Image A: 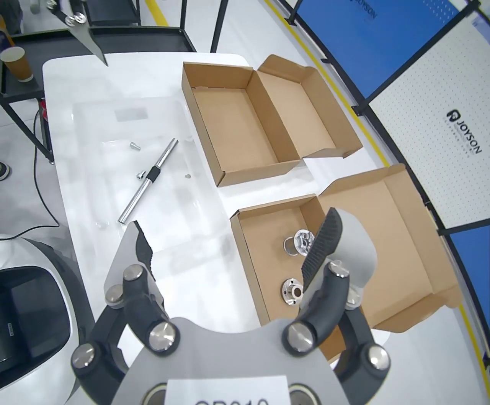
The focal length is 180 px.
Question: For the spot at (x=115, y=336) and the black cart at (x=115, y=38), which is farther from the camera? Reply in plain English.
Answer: My answer is the black cart at (x=115, y=38).

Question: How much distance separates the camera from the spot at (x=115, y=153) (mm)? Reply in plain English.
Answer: About 370 millimeters.

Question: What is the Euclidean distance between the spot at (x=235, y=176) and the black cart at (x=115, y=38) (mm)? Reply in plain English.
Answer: Approximately 862 millimeters.

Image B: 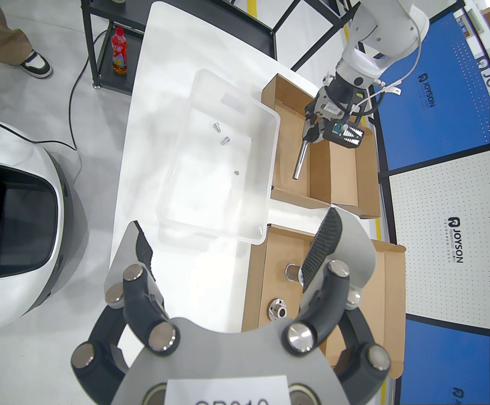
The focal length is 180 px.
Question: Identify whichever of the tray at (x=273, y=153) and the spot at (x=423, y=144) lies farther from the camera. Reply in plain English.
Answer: The spot at (x=423, y=144), I'd say.

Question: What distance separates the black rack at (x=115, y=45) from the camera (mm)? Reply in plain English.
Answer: Maybe 741 millimeters.

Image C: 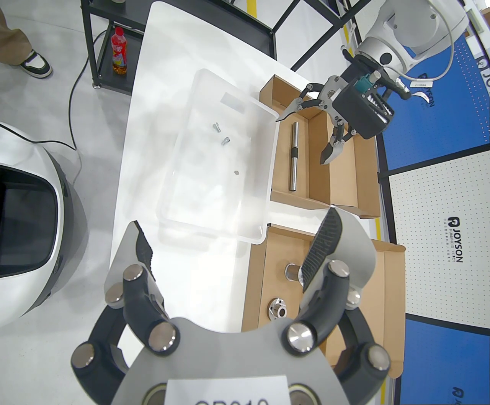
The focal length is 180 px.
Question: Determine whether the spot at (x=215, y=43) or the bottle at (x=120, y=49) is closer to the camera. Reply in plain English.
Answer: That's the spot at (x=215, y=43).

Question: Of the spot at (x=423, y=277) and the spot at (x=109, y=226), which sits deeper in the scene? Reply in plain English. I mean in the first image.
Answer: The spot at (x=423, y=277) is farther.

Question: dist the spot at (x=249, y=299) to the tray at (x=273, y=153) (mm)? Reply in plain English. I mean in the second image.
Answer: About 298 millimeters apart.

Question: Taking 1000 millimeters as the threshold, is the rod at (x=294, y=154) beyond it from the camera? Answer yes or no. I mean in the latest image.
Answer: No

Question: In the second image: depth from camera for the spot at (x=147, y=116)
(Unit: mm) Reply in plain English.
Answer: About 342 millimeters.

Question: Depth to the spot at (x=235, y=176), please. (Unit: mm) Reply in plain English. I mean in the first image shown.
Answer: Roughly 387 millimeters from the viewpoint.

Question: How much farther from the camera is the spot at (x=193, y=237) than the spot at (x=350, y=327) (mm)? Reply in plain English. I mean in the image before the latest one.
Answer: 283 millimeters more distance.

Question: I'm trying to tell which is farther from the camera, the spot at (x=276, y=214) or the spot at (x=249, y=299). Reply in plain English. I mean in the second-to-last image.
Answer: The spot at (x=276, y=214) is the more distant one.

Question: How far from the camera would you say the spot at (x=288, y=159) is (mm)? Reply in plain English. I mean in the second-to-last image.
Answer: Its depth is about 534 millimeters.

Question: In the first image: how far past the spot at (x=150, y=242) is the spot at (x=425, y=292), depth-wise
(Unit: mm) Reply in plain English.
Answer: 101 millimeters, approximately.

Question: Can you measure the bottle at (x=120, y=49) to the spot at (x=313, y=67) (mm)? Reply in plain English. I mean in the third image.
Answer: Best guess: 1823 millimeters.

